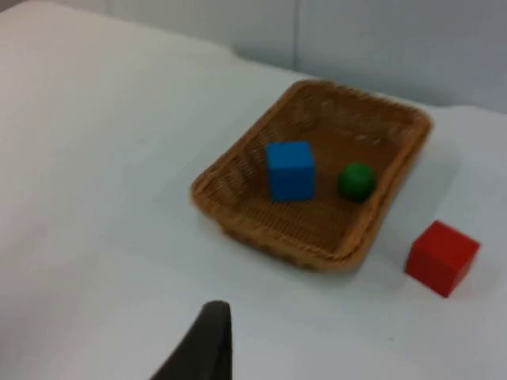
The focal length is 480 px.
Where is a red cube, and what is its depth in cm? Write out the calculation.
Pixel: (441, 258)
Edge pixels: (423, 283), (457, 231)
Size in the image = sqrt((457 - 423)^2 + (283 - 231)^2) = 62 px
True size ≈ 6.3 cm
Distance = focal length * true size / size in the image = 480 * 6.3 / 62 = 48.8 cm
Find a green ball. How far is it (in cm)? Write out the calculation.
Pixel: (356, 180)
Edge pixels: (352, 200), (360, 164)
Size in the image = sqrt((360 - 352)^2 + (200 - 164)^2) = 37 px
True size ≈ 4.3 cm
Distance = focal length * true size / size in the image = 480 * 4.3 / 37 = 55.8 cm
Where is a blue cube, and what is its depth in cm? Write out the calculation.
Pixel: (290, 169)
Edge pixels: (290, 142), (290, 200)
Size in the image = 200 - 142 = 58 px
True size ≈ 6.8 cm
Distance = focal length * true size / size in the image = 480 * 6.8 / 58 = 56.3 cm
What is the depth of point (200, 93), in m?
0.764
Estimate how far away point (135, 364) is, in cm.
43.8
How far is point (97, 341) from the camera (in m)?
0.454
